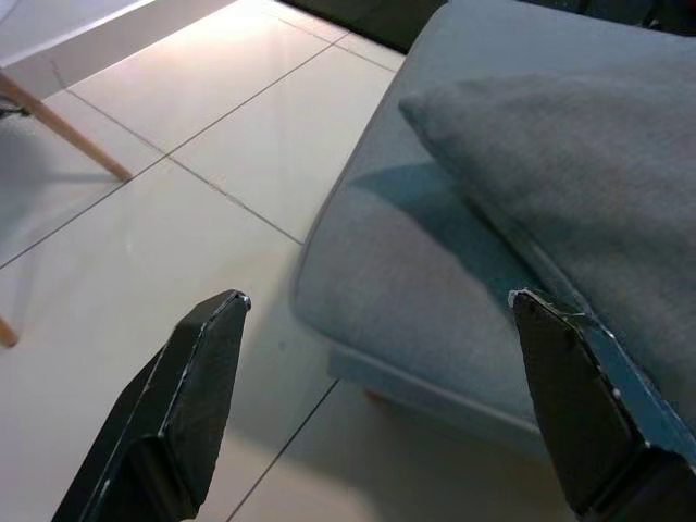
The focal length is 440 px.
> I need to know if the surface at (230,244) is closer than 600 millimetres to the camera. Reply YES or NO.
NO
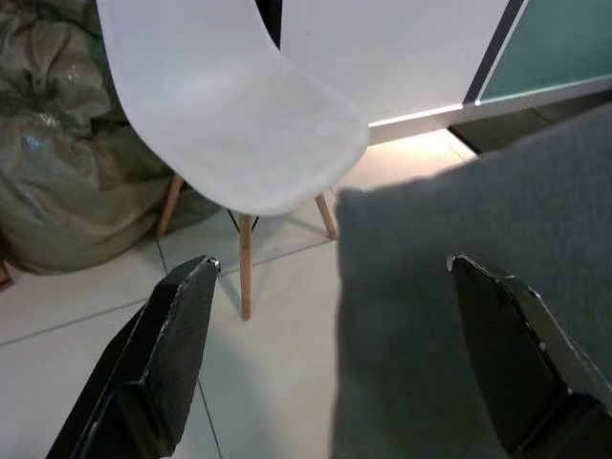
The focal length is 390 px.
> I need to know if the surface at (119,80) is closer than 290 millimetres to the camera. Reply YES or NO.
NO
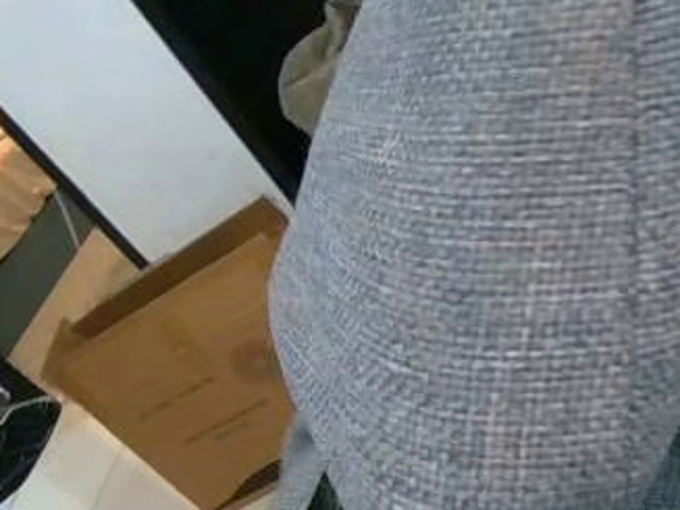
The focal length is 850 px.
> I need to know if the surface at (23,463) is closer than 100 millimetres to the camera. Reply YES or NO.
NO
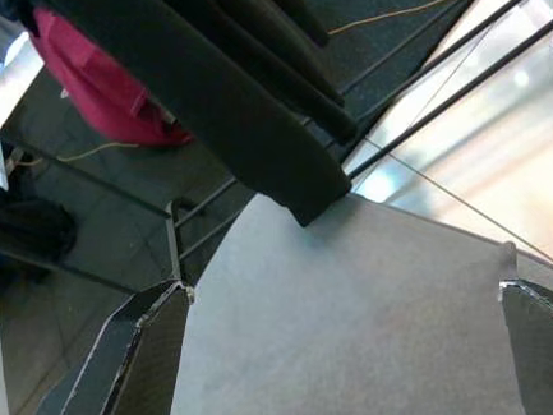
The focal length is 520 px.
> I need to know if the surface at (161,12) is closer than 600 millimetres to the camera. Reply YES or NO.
YES
